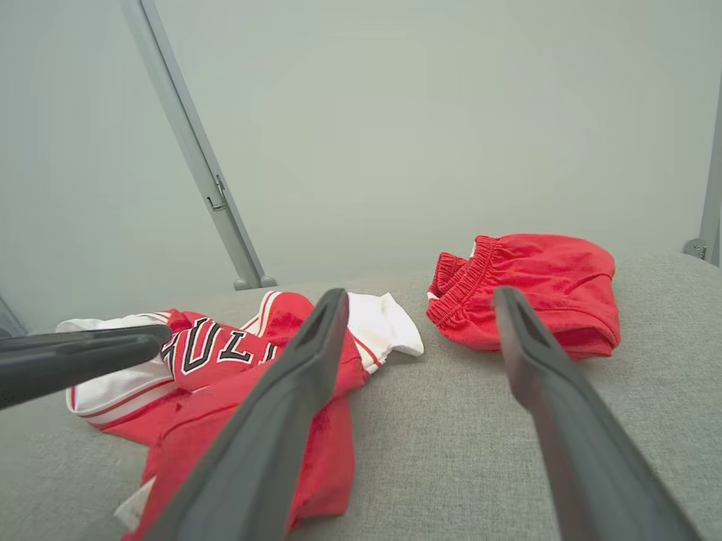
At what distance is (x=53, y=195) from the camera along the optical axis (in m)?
0.971

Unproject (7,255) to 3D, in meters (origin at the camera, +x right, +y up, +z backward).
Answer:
(-0.975, 0.043, -1.115)

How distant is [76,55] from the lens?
785 mm

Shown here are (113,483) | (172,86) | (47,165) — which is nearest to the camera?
(113,483)

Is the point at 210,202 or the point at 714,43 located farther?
the point at 210,202

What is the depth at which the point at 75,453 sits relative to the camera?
32.5cm

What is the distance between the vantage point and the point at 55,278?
1.112 meters

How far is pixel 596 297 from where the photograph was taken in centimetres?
24.8

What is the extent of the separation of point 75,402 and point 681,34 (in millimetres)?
859

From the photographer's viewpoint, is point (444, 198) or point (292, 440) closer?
point (292, 440)

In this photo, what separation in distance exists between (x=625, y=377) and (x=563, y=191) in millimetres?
489

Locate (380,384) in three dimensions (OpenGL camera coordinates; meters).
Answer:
(0.017, -0.091, -0.296)

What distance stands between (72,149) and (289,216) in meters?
0.516

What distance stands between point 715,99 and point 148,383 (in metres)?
0.836

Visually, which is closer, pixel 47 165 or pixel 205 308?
pixel 205 308

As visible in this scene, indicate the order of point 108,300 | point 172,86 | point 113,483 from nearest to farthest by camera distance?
point 113,483 → point 172,86 → point 108,300

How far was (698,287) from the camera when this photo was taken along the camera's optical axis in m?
0.312

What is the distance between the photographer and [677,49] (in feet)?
1.602

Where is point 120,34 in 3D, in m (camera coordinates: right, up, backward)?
(-0.453, 0.448, -0.740)

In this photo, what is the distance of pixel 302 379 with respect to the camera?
0.080 m

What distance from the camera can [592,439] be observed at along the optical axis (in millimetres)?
60

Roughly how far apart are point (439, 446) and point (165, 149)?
841mm

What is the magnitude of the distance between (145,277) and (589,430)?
112.7 centimetres
